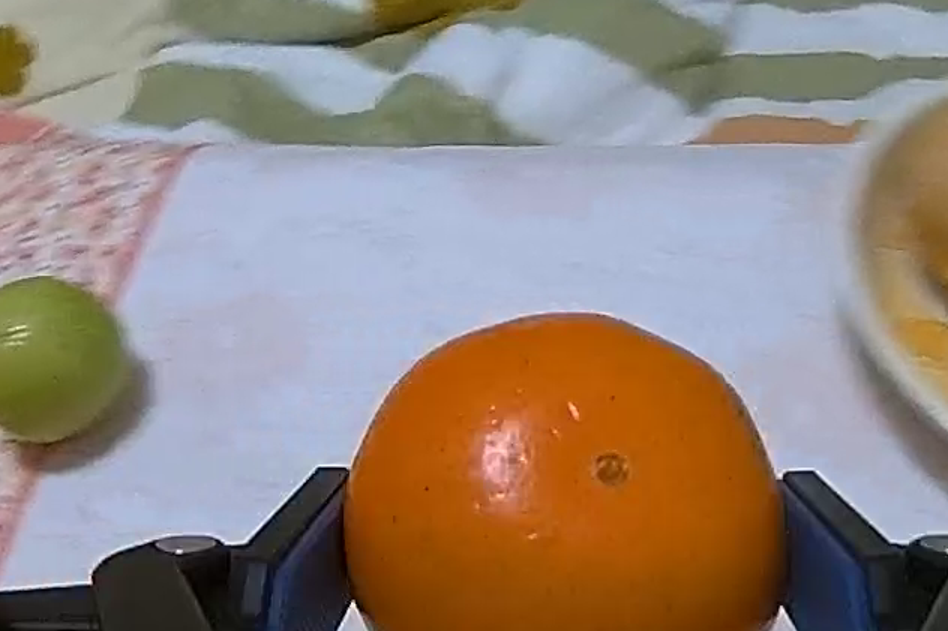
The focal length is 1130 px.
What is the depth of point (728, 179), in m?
0.419
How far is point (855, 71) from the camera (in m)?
0.753
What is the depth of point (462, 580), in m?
0.116
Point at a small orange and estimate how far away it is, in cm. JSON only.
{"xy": [563, 511], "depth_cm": 11.5}
